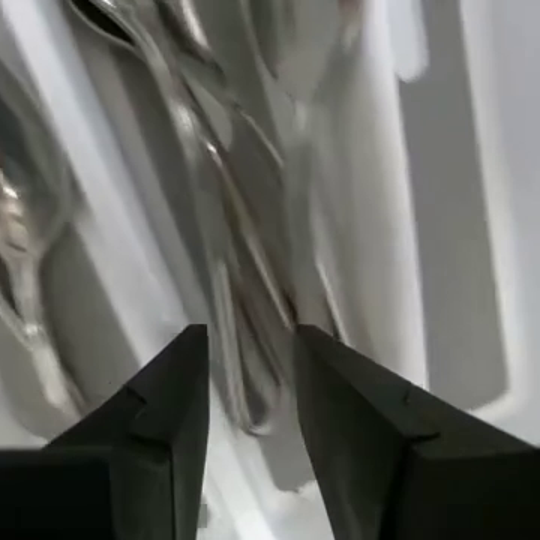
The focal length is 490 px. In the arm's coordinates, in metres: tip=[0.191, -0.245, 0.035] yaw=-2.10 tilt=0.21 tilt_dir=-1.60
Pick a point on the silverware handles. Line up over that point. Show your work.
Silverware handles: pixel (237, 270)
Going straight down, the gripper lands at: (228, 314)
Offset right in the picture ≈ 0.002 m
Offset up in the picture ≈ 0.013 m
Picture right, in the arm's axes = (cos(yaw), sin(yaw)) = (cos(-2.10), sin(-2.10)) = (-0.505, -0.863)
Picture up, in the arm's axes = (-sin(yaw), cos(yaw)) = (0.863, -0.505)
Move = offset right * picture right + offset up * picture up = 0.002 * (-0.505, -0.863) + 0.013 * (0.863, -0.505) = (0.010, -0.008) m
New position = tip + move = (0.191, -0.245) + (0.010, -0.008) = (0.201, -0.253) m
Length of the move = sqrt(0.010^2 + (-0.008)^2) = 0.013 m
Lined up to begin with (within 0.02 m)? 0.013 < 0.02, so yes
